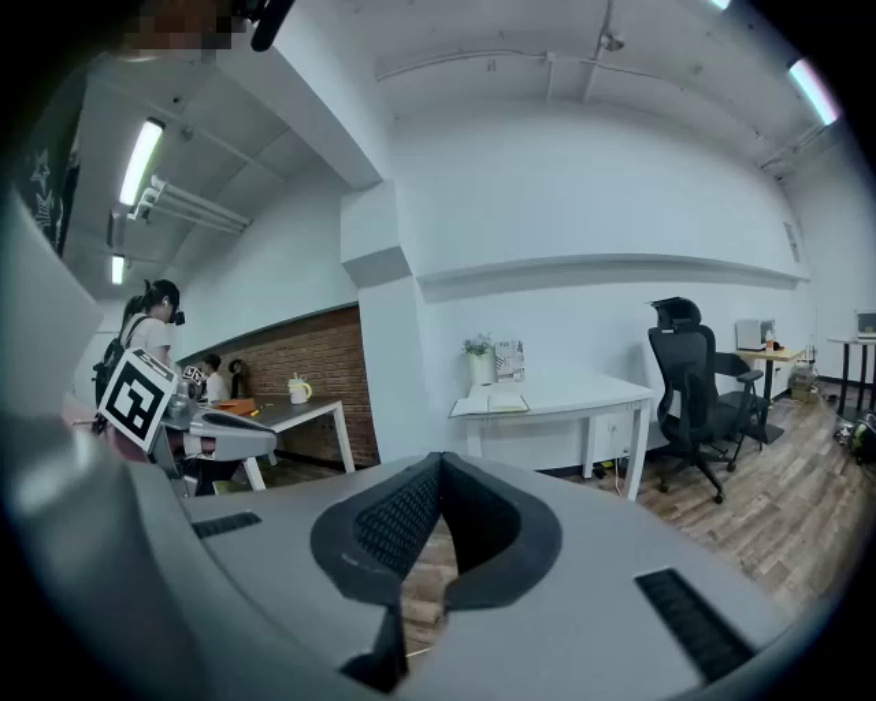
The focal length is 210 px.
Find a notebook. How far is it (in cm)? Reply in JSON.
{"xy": [500, 403], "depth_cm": 79.6}
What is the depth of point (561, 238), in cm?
105.4
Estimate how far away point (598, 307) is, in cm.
115.2
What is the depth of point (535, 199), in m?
1.070
